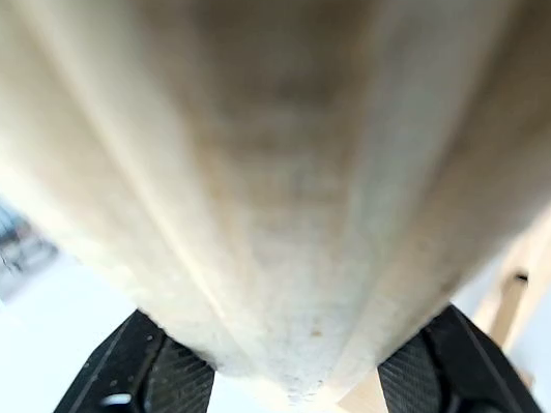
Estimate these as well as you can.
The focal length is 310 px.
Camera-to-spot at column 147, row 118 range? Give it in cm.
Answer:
roughly 3.4cm
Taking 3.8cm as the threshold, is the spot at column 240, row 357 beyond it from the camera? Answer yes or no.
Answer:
yes
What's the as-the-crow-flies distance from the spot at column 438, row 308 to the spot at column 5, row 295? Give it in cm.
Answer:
roughly 77.5cm
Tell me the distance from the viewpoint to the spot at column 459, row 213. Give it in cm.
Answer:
roughly 4.1cm
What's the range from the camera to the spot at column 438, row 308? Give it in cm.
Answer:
roughly 5.9cm
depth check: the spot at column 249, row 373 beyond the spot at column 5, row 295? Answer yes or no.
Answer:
no
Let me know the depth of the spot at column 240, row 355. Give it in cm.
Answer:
roughly 6.5cm
